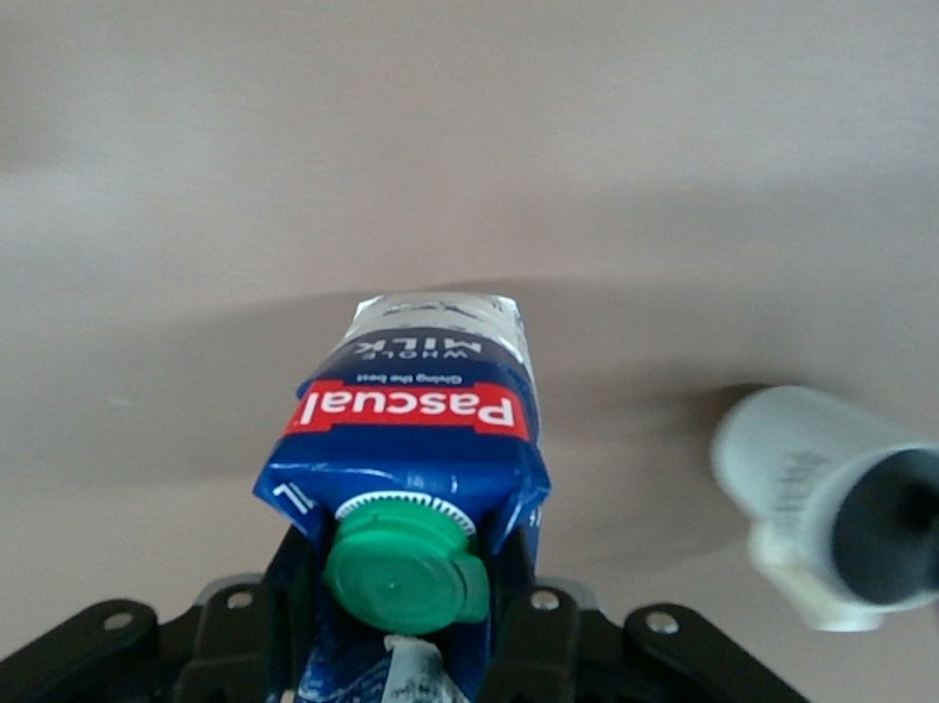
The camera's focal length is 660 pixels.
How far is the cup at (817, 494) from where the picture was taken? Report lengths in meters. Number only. 0.288
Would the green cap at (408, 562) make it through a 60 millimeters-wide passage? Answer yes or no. Yes.
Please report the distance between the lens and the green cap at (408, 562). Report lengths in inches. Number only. 5.1
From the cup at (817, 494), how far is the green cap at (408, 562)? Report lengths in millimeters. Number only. 233
